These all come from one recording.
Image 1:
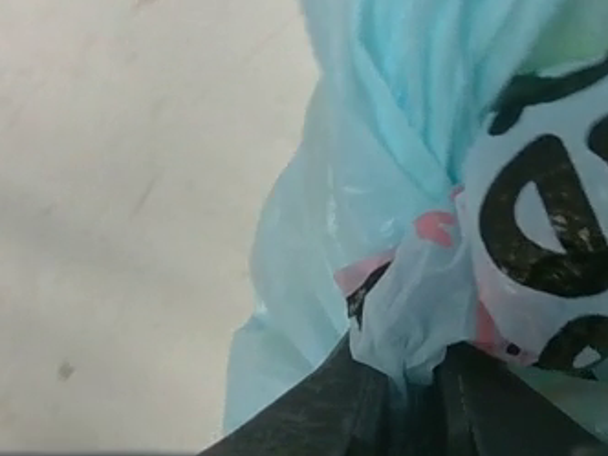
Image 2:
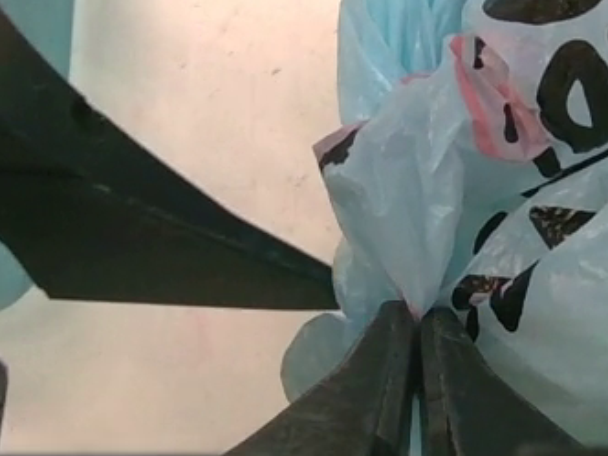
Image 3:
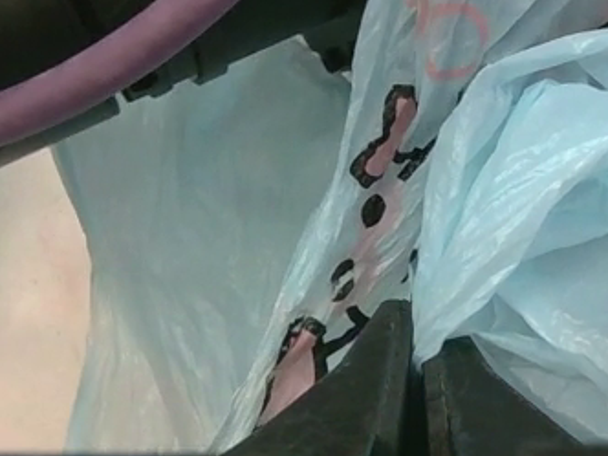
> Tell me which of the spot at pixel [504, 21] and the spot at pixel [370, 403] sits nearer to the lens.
the spot at pixel [370, 403]
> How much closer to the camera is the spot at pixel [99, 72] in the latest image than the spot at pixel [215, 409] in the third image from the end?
0.115m
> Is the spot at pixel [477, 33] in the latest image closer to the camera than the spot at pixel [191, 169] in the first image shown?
yep
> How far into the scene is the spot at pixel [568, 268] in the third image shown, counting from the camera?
roughly 0.112m
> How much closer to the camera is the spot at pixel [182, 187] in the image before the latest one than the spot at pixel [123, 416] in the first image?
0.093m
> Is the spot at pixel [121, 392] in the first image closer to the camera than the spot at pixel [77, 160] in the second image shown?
nope
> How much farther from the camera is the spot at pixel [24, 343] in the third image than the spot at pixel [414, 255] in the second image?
0.198m
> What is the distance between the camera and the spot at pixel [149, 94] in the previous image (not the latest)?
roughly 0.372m
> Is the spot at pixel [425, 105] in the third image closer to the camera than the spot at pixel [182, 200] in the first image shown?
yep
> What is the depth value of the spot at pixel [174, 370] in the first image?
roughly 0.254m
